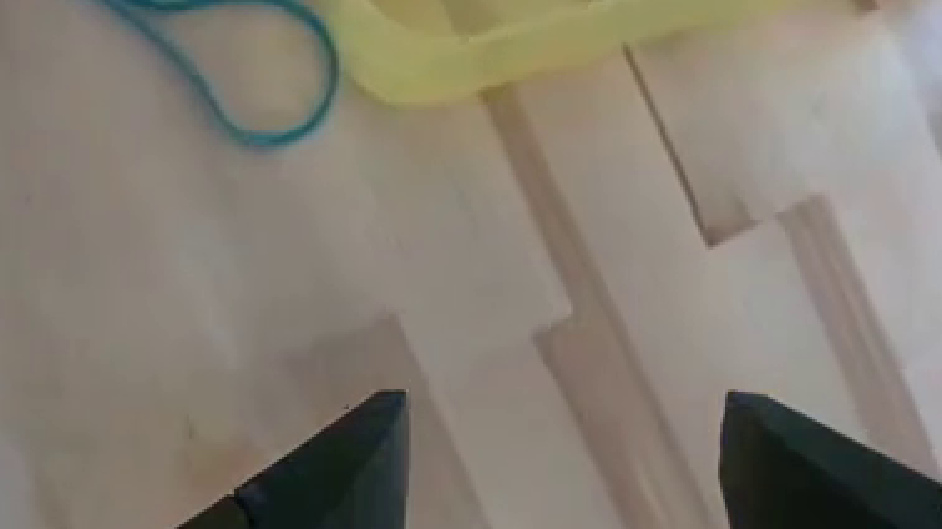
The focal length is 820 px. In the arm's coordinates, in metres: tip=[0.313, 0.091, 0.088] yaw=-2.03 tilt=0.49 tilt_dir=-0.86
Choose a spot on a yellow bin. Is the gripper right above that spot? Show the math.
Yellow bin: pixel (462, 8)
Where the gripper would land: (465, 404)
Gap right in the picture: about -0.002 m
Gap up in the picture: about 0.104 m
Picture right, in the arm's axes = (cos(yaw), sin(yaw)) = (cos(-2.03), sin(-2.03)) = (-0.443, -0.896)
Picture up, in the arm's axes = (-sin(yaw), cos(yaw)) = (0.896, -0.443)
Move = gap right * picture right + gap up * picture up = -0.002 * (-0.443, -0.896) + 0.104 * (0.896, -0.443) = (0.094, -0.044) m
New position = tip + move = (0.313, 0.091) + (0.094, -0.044) = (0.407, 0.047) m
Length of the move = sqrt(0.094^2 + (-0.044)^2) = 0.104 m
Lined up (within 0.02 m)? 0.104 >= 0.02, so no
